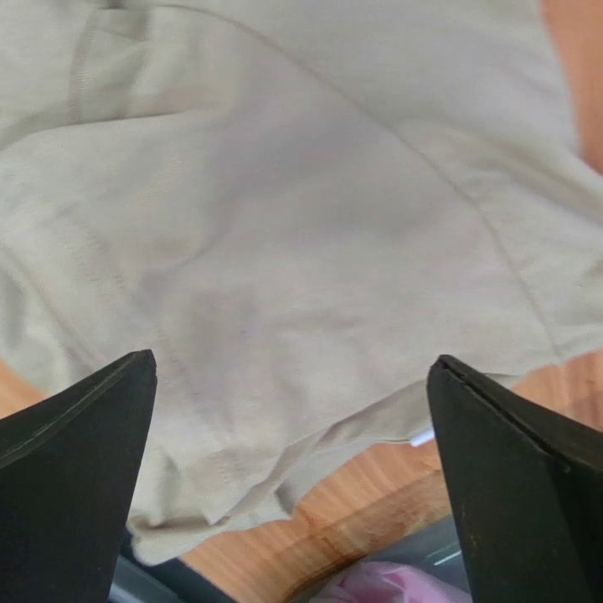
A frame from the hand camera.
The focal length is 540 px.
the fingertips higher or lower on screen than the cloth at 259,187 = Lower.
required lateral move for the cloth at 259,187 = Left.
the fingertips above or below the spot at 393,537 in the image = Above.
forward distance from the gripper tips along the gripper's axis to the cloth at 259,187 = 7.6 centimetres.
